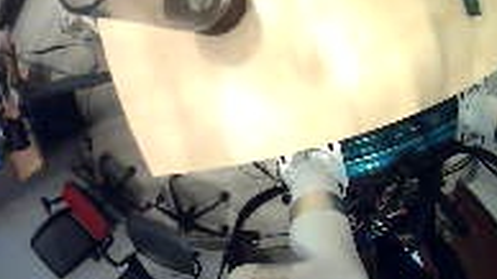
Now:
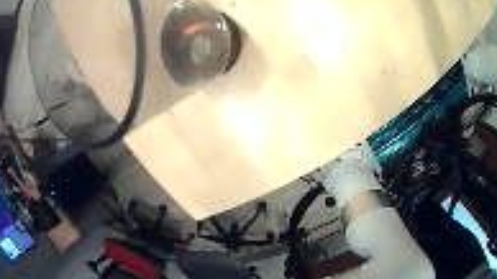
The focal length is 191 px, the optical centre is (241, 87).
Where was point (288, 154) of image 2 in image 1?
[258, 133]
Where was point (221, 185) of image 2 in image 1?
[188, 145]
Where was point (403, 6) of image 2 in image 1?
[409, 26]
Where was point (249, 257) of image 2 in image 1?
[199, 244]
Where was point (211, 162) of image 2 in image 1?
[185, 119]
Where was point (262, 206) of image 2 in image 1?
[225, 196]
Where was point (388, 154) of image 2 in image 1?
[359, 173]
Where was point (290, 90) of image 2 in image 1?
[278, 70]
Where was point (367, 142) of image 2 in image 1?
[340, 147]
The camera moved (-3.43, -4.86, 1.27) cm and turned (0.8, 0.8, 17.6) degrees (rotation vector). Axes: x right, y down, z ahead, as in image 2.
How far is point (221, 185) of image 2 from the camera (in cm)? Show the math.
In image 1: (188, 145)
Lens distortion: too large to triangulate
Estimated depth ≈ 38.6 cm
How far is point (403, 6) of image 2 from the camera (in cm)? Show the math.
In image 1: (409, 26)
Lens distortion: too large to triangulate
Estimated depth ≈ 25.7 cm
